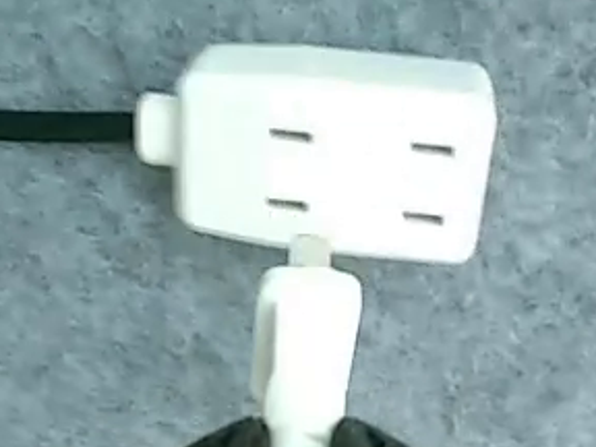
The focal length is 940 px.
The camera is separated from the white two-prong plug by 13 centimetres.
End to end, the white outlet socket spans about 6 centimetres.
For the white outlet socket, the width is 3 centimetres.
